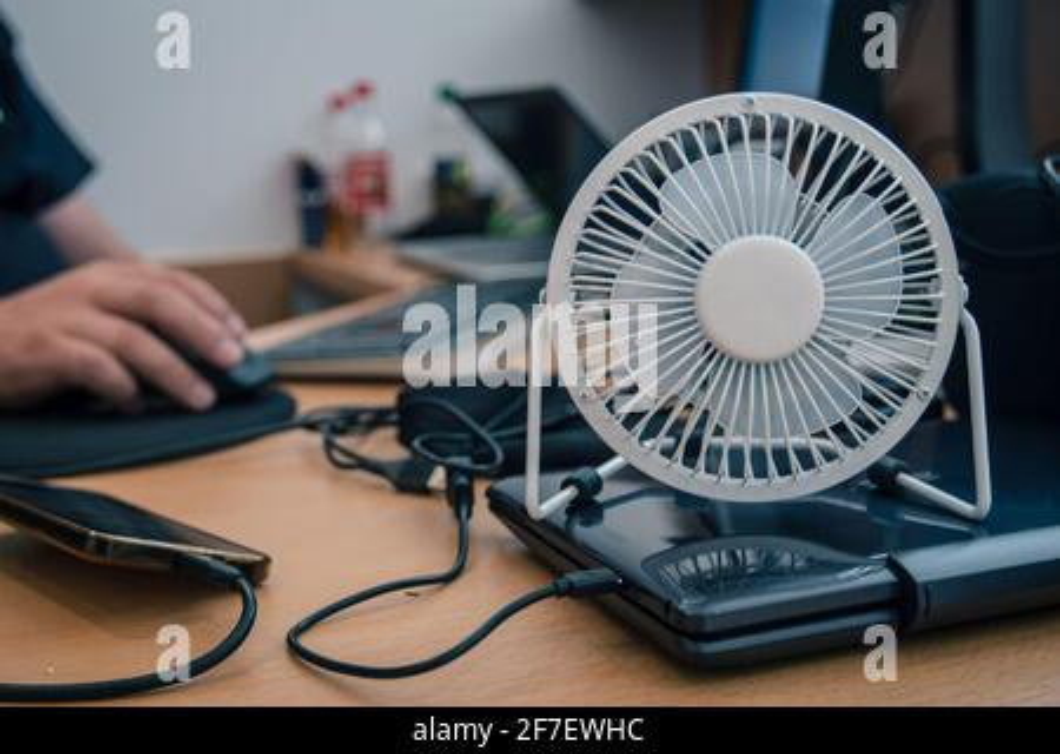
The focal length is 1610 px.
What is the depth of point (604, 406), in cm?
59.5
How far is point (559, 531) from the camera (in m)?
0.615
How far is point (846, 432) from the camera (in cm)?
60.6
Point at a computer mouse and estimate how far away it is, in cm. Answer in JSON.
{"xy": [236, 375], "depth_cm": 86.9}
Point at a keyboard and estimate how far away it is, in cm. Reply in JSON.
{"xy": [387, 333], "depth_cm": 102.8}
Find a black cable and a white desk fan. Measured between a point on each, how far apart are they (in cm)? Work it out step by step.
Black cable: pixel (439, 580), depth ≈ 62.0 cm
White desk fan: pixel (757, 307), depth ≈ 57.7 cm
Offset across the image ≈ 15.5 cm
Depth offset = 62.0 − 57.7 = 4.3 cm
Distance = √(offset across the image² + depth offset²) = √(15.5² + 4.3²) = 16.1 cm
